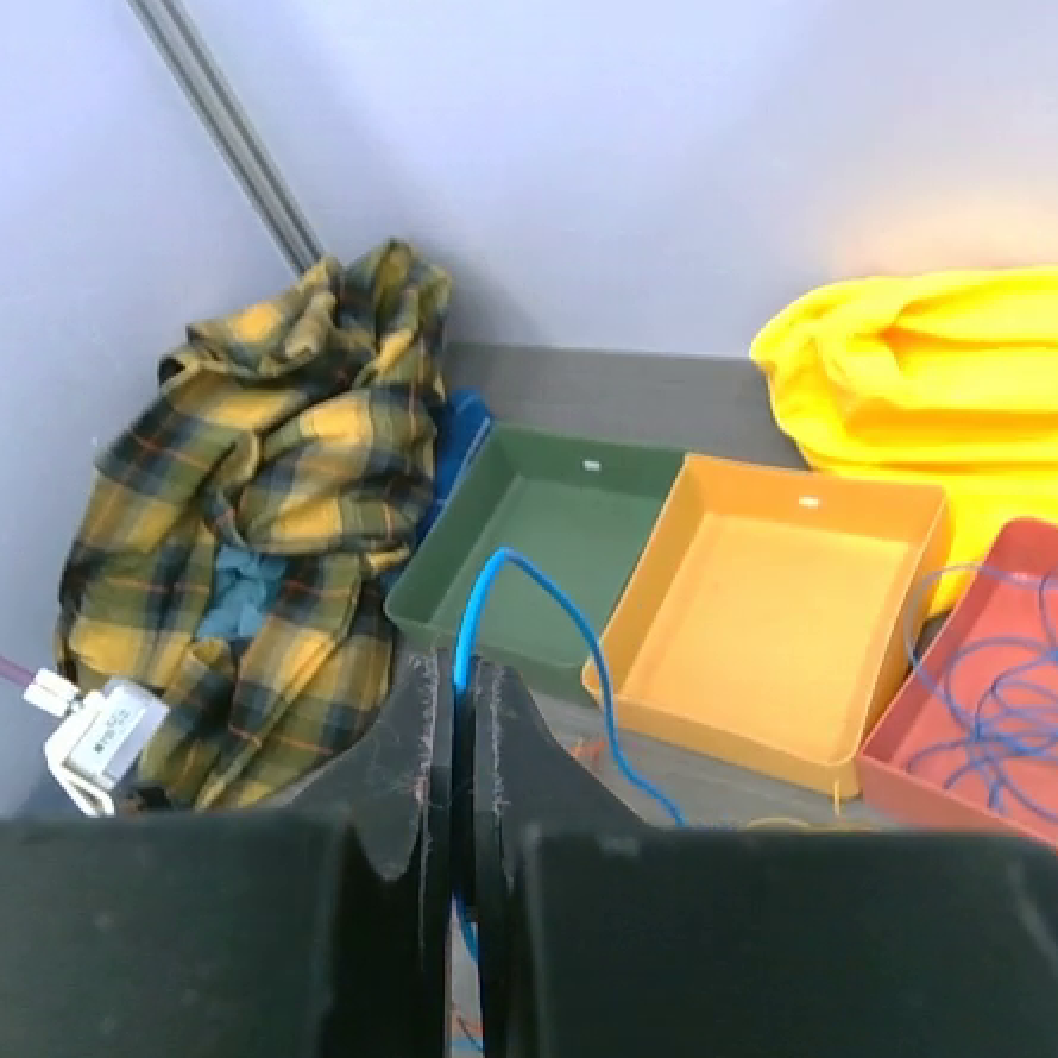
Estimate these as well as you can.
Of the two sideways gaps around the square orange-yellow plastic bin at 752,640, is the gap to the left border the smaller one?
no
Suppose the image is cut down the middle and the two halves trade places. Would the square orange-yellow plastic bin at 752,640 then sit in the left-hand half?
yes
